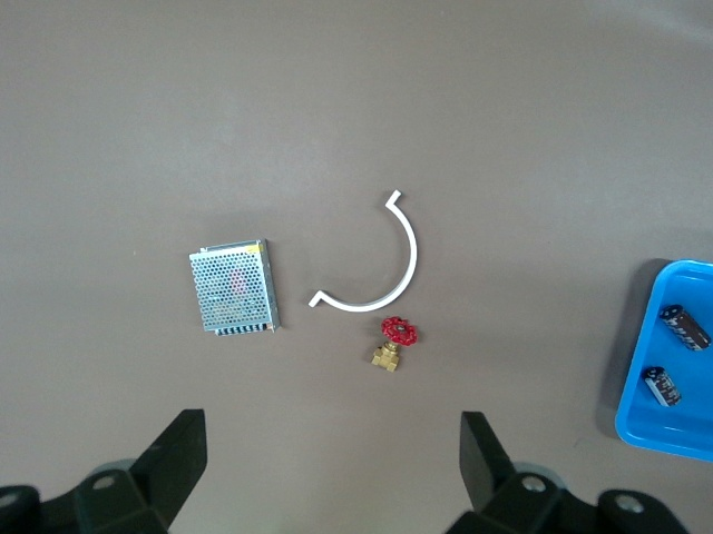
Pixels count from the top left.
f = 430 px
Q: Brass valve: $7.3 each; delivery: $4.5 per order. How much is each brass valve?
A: Each brass valve costs $7.3.
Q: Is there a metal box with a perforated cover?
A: Yes, there is
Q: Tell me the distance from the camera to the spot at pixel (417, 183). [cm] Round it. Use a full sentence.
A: In camera coordinates, the spot at pixel (417, 183) has a depth of 59 centimeters.
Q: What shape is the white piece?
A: A curved arc
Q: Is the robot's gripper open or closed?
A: Open
